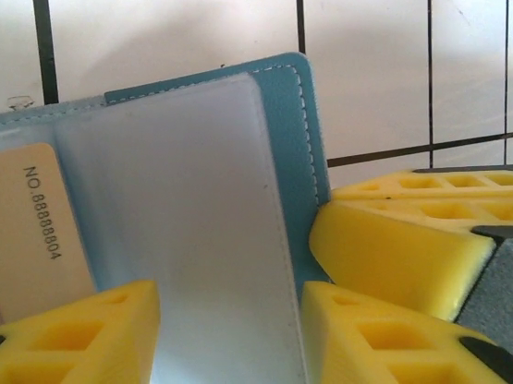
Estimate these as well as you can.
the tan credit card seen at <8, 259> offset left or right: left by 0.055 m
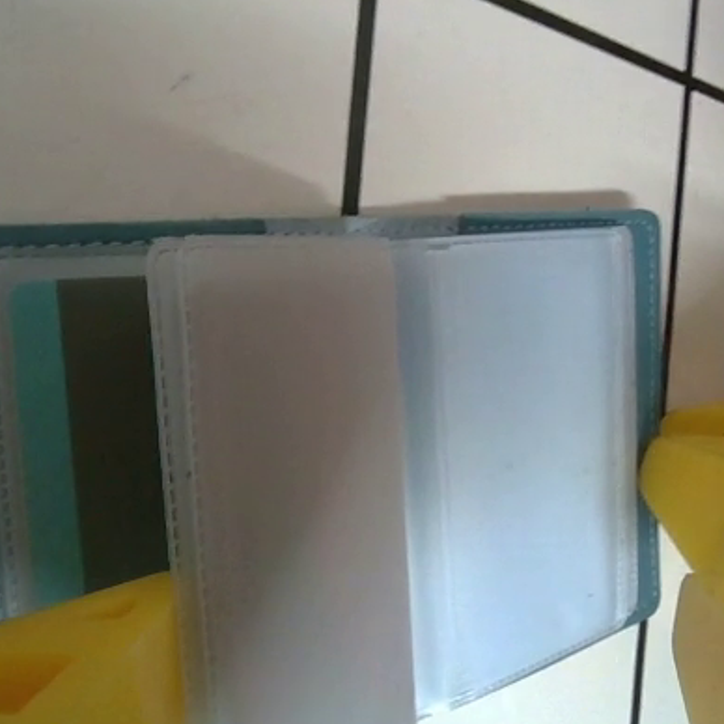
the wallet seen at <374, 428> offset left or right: left by 0.010 m
